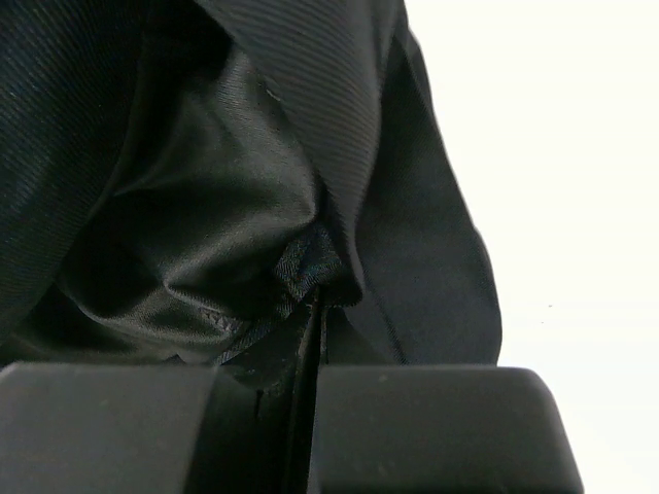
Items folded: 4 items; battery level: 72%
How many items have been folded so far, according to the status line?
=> The status line says 4 items have been folded.
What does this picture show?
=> A close-up from a gripper's camera shows crumpled black fabric on a plain white surface, with the dark gripper jaws at the bottom edge.
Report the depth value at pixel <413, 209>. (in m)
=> about 0.176 m
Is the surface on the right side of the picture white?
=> Yes, it's white.
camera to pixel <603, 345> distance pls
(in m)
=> about 0.204 m
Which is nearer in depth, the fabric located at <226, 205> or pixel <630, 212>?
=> the fabric located at <226, 205>
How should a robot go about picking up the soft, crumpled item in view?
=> Pinch a fold of the fabric firmly and lift it slowly so it doesn't slip or snag.
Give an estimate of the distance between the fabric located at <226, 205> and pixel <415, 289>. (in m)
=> about 0.092 m
